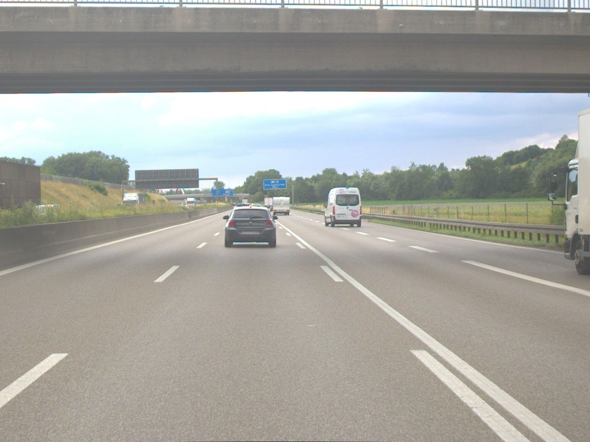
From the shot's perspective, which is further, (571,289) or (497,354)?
(571,289)

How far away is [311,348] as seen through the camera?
1301 centimetres

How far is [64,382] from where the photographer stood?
415 inches

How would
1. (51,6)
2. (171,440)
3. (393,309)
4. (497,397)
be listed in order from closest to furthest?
(171,440)
(497,397)
(393,309)
(51,6)

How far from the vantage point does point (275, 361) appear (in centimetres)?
1195

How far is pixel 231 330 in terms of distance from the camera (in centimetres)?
1492

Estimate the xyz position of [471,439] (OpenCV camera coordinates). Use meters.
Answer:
(1.11, 1.37, 7.96)

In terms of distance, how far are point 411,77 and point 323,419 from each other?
88.2ft

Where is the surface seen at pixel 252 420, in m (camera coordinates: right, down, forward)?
(-0.30, 1.38, 8.79)

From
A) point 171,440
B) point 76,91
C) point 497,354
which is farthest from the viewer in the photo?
point 76,91

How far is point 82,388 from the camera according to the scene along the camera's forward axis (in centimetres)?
1031

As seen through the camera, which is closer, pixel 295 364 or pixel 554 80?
pixel 295 364

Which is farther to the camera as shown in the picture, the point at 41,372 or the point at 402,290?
the point at 402,290

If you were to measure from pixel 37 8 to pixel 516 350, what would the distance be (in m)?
19.3

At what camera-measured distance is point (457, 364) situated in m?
11.8

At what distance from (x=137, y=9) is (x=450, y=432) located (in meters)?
22.9

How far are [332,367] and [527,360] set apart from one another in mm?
1930

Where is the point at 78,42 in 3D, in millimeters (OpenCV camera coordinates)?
(-5261, -4323, 30624)

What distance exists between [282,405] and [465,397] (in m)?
1.45

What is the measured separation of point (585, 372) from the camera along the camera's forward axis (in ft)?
36.7

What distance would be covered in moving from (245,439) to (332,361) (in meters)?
3.95

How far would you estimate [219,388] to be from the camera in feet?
33.8

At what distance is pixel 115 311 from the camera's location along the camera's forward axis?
694 inches
